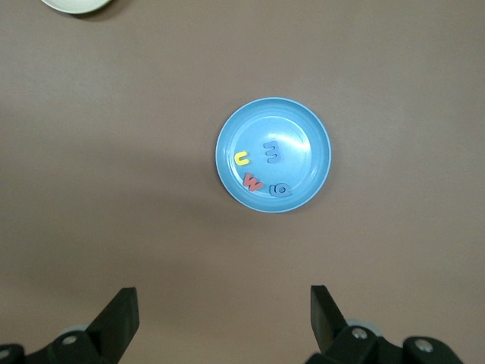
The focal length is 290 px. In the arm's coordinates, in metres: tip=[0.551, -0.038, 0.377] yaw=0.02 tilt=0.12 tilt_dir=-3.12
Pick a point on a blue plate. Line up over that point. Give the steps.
Blue plate: pixel (273, 152)
Going straight down, the gripper lands at: (260, 192)
Gap right in the image: about 0.024 m
Gap up in the image: about 0.073 m
Image right, in the arm's axes = (cos(yaw), sin(yaw)) = (cos(0.02), sin(0.02)) = (1.000, 0.020)
Image up, in the arm's axes = (-sin(yaw), cos(yaw)) = (-0.020, 1.000)
Move = gap right * image right + gap up * image up = 0.024 * (1.000, 0.020) + 0.073 * (-0.020, 1.000) = (0.023, 0.073) m
Target = tip + move = (0.551, -0.038) + (0.023, 0.073) = (0.574, 0.035) m
Length of the move = sqrt(0.023^2 + 0.073^2) = 0.077 m
Lined up before the move (within 0.02 m)? 0.077 >= 0.02, so no
